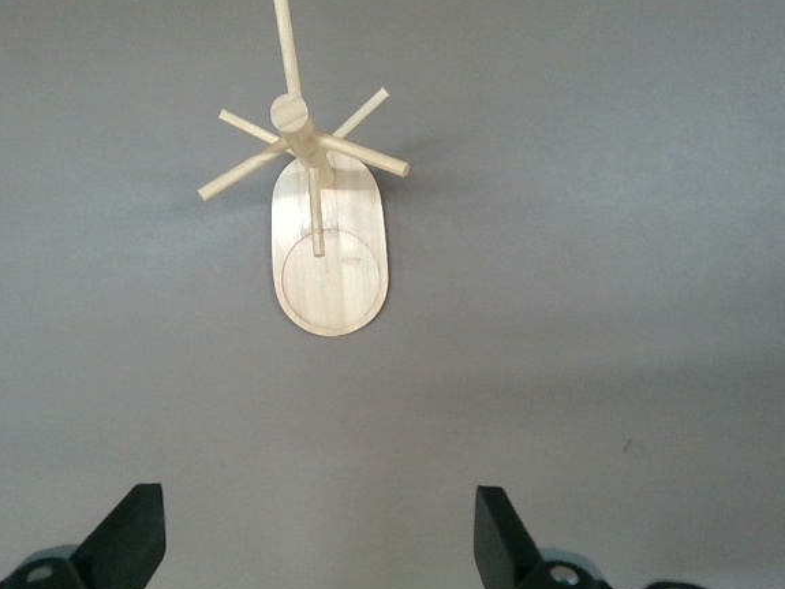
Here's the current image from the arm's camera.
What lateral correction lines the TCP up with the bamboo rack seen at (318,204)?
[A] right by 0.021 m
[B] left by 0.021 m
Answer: B
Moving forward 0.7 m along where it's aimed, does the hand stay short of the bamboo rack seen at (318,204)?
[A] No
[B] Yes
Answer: A
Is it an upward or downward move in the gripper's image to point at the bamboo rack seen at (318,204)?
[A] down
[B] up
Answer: B
